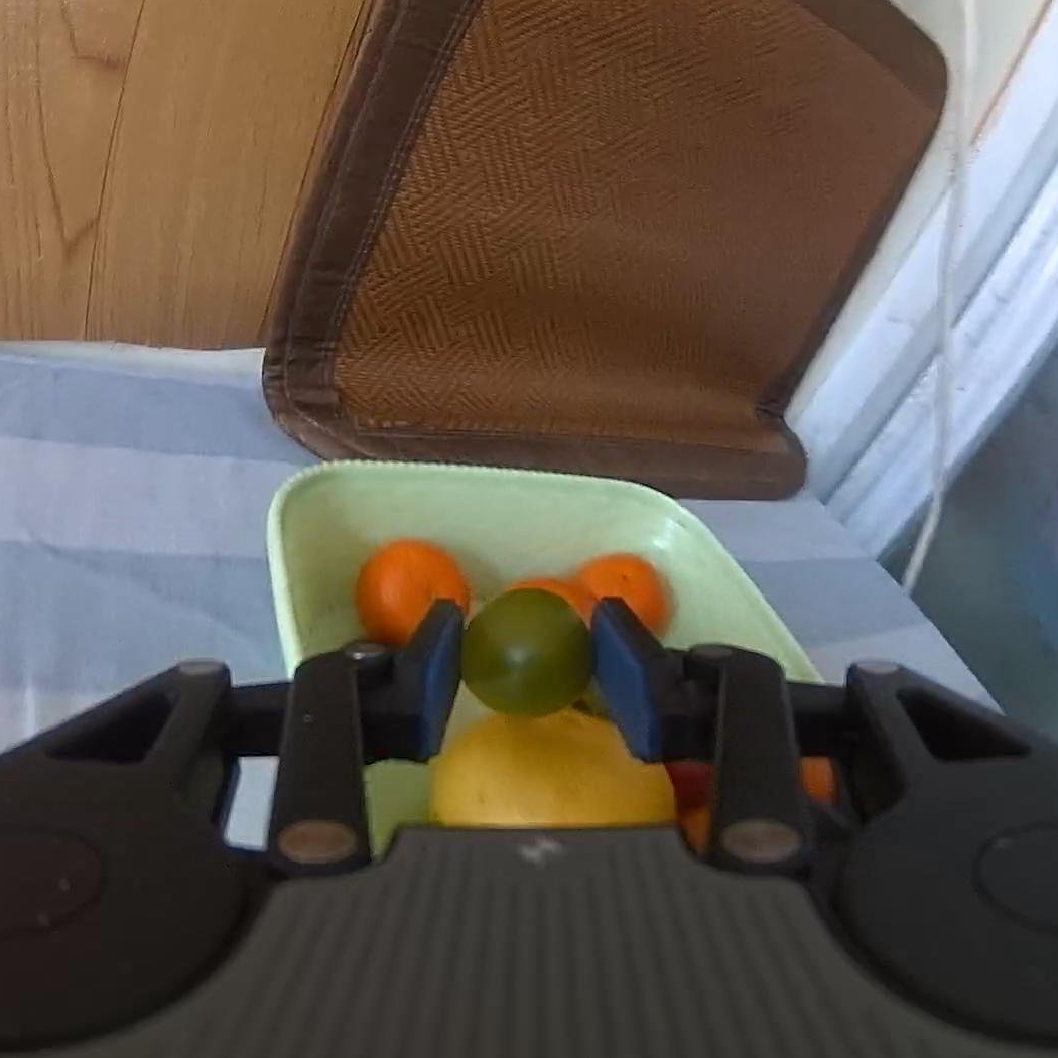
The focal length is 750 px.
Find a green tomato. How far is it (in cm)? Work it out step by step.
Position in the image: (525, 653)
Edge pixels: (527, 587), (527, 717)
Apparent size = 717 − 587 = 130 px
Physical size ≈ 2.7 cm
Depth = focal length × physical size / apparent size = 750 × 2.7 / 130 = 15.6 cm
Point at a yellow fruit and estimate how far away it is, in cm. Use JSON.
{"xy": [549, 771], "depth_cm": 16.3}
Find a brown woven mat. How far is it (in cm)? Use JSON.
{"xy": [602, 173], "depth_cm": 35.7}
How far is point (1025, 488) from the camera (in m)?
0.465
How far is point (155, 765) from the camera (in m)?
0.068
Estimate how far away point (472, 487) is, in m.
0.263
